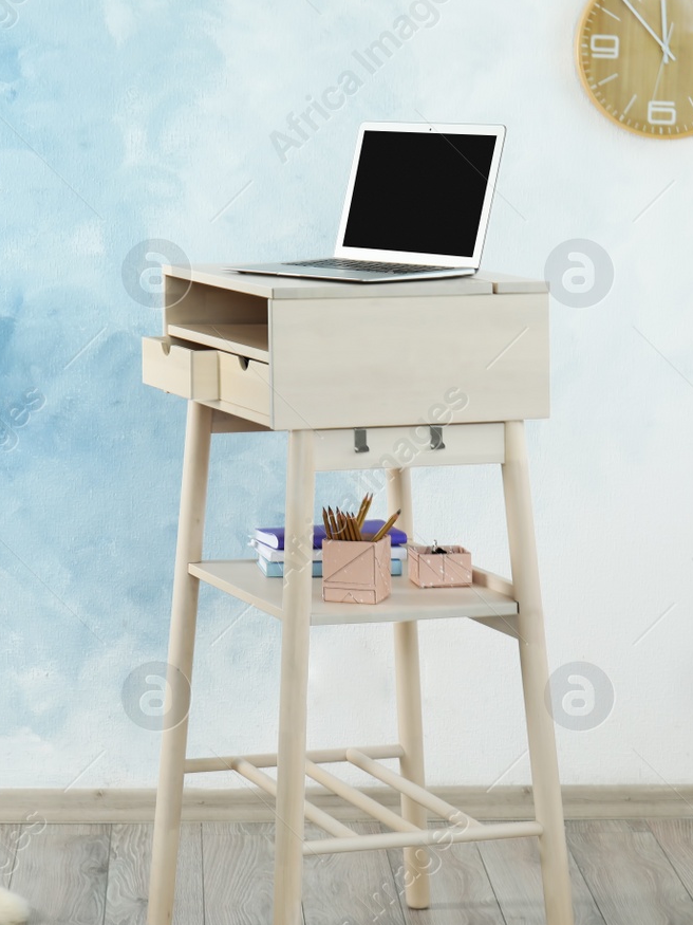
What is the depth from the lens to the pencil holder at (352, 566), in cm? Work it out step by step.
Opposite edges: (323, 570), (390, 570)
Actual size across the view ≈ 9.3 cm
Size in the image = 390 - 323 = 67 px
Focal length ≈ 1690 px
Depth = focal length × actual size / size in the image = 1690 × 9.3 / 67 = 234.6 cm
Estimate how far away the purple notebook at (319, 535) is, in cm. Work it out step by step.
Opposite edges: (252, 537), (405, 532)
Actual size across the view ≈ 23.5 cm
Size in the image = √((405 - 252)² + (537 - 532)²) = 153 px
Depth = focal length × actual size / size in the image = 1690 × 23.5 / 153 = 259.6 cm
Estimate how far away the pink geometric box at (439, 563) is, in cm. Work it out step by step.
Opposite edges: (407, 566), (472, 567)
Actual size across the view ≈ 9.6 cm
Size in the image = √((472 - 407)² + (567 - 566)²) = 65 px
Depth = focal length × actual size / size in the image = 1690 × 9.6 / 65 = 249.6 cm
